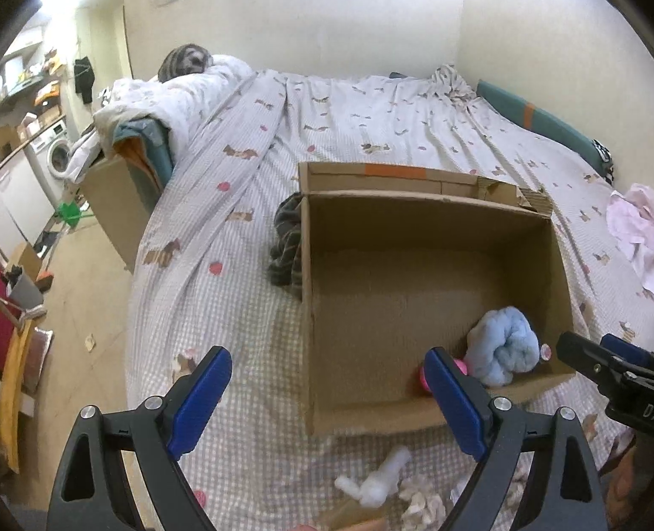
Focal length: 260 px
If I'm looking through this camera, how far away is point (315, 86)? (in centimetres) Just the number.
90.9
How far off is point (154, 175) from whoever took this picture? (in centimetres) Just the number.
39.4
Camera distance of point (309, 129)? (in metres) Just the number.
0.700
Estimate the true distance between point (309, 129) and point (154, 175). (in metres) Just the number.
0.470
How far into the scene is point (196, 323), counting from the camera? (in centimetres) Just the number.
28.7
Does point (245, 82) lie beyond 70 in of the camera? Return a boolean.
False
